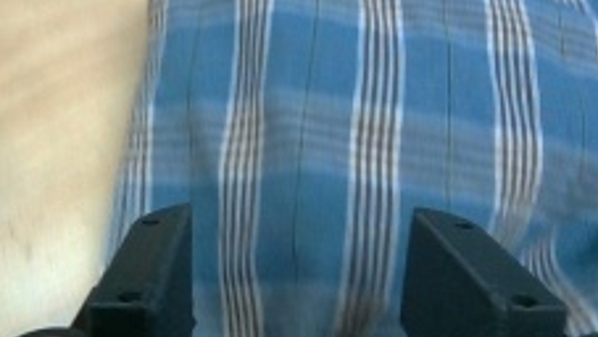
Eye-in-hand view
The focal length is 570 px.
### Tell me if the spot at pixel (x=159, y=56) is nearer to the camera than 8.6 cm.
no

### What is the distance between the camera and the spot at pixel (x=414, y=196)? [cm]
It's roughly 14.6 cm from the lens.

### Work out how far the spot at pixel (x=251, y=130) is from the camera's viewpoint. [cm]
It's roughly 15.8 cm from the lens.

### dist the spot at pixel (x=335, y=254) to the spot at pixel (x=190, y=125)? [cm]
That's roughly 6.0 cm.

### is the spot at pixel (x=335, y=254) behind the spot at pixel (x=478, y=182) depth-wise
no

### For the spot at pixel (x=338, y=269) and the spot at pixel (x=190, y=125), whose distance to the camera is larger?
The spot at pixel (x=190, y=125), I'd say.

### Find the real distance, not the image one, between the spot at pixel (x=338, y=269) and the spot at pixel (x=414, y=196). [cm]
Approximately 3.1 cm.

